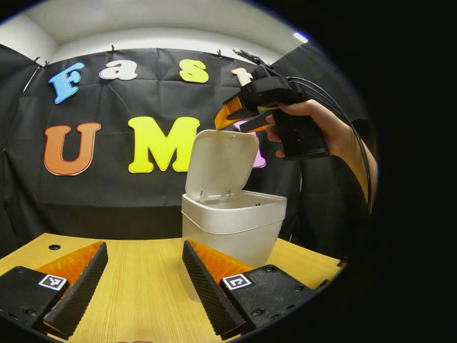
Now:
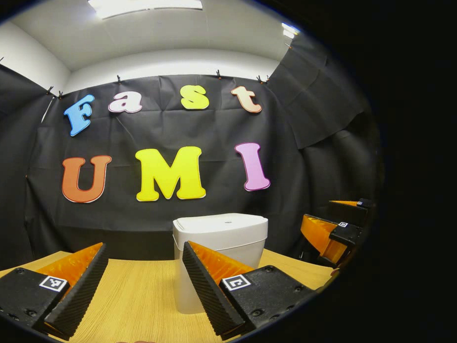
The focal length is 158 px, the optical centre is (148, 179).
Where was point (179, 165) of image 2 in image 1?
[176, 135]
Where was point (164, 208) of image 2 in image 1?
[159, 181]
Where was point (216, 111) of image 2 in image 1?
[215, 87]
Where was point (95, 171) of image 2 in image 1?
[82, 139]
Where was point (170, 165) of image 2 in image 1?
[166, 134]
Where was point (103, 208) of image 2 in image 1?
[91, 181]
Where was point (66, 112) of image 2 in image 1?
[51, 80]
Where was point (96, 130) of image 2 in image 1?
[85, 96]
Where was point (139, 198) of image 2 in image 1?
[131, 169]
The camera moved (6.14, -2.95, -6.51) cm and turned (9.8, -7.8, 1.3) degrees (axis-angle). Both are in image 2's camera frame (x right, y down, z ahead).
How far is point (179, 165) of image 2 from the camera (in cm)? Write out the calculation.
In image 1: (176, 135)
Lens distortion: too large to triangulate
Depth ≈ 71.2 cm
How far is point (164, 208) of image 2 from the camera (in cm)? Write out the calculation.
In image 1: (159, 181)
Lens distortion: too large to triangulate
Depth ≈ 67.3 cm
